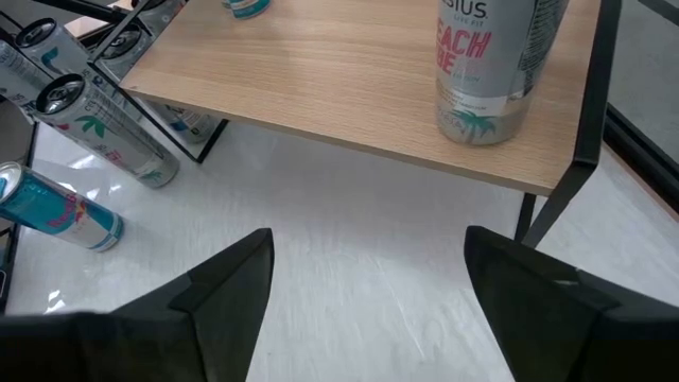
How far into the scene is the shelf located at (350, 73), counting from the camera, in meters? 0.283 m
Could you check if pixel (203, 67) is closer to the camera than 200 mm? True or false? False
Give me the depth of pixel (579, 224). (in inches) 12.8 in
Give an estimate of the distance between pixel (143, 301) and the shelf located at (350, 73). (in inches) 10.0 in
